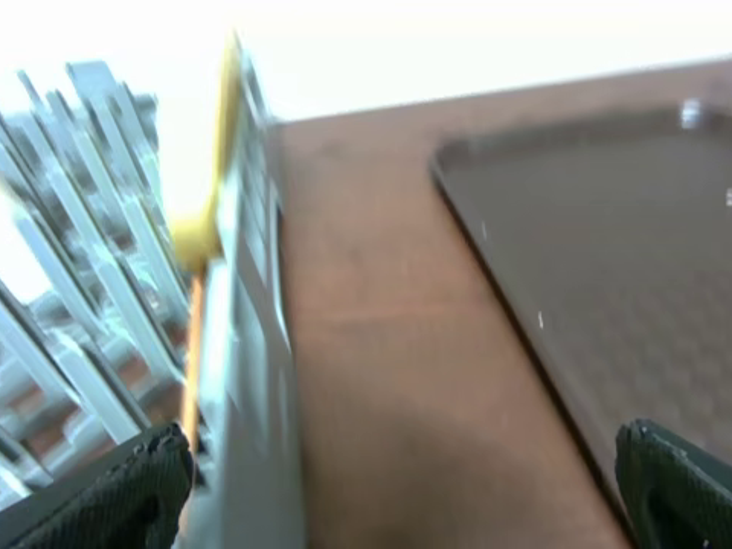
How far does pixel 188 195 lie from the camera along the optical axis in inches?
9.32

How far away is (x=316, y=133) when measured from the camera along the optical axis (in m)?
0.536

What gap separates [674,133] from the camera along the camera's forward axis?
1.483ft

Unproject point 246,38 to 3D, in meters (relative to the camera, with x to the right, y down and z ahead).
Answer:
(-0.122, -0.242, 0.514)

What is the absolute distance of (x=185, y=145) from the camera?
22.6 centimetres

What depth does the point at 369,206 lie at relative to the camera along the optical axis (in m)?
0.408

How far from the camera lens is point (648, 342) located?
0.873 feet

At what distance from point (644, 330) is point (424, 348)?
0.416 ft

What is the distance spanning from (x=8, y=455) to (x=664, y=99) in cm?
62.6

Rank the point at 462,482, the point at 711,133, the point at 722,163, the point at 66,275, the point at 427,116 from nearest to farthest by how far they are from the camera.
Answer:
the point at 462,482 < the point at 66,275 < the point at 722,163 < the point at 711,133 < the point at 427,116

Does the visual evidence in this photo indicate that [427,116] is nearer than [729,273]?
No

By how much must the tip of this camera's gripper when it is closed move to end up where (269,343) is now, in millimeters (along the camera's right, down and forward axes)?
(-49, -3, 132)

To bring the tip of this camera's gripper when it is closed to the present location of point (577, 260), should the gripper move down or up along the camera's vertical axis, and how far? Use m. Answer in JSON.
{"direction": "up", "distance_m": 0.044}

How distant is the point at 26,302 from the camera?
31.6cm

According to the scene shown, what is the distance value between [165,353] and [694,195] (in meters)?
0.391

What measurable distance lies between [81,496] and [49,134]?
420 mm

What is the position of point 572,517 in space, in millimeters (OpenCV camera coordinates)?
(88, 103, 203)

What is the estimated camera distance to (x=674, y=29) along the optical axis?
0.579m

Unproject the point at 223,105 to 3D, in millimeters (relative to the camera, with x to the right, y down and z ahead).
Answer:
(-68, -81, 241)

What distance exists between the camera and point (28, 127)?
396 millimetres

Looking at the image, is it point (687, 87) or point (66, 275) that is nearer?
point (66, 275)

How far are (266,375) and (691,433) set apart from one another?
7.82 inches

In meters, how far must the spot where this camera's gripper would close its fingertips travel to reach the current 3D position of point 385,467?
0.147

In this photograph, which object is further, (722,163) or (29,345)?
(722,163)

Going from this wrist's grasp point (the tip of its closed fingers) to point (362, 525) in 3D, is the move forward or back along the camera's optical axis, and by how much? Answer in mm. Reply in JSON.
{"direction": "forward", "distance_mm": 116}

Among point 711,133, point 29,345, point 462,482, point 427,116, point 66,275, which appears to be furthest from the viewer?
point 427,116

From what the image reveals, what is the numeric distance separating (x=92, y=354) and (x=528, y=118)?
469 millimetres
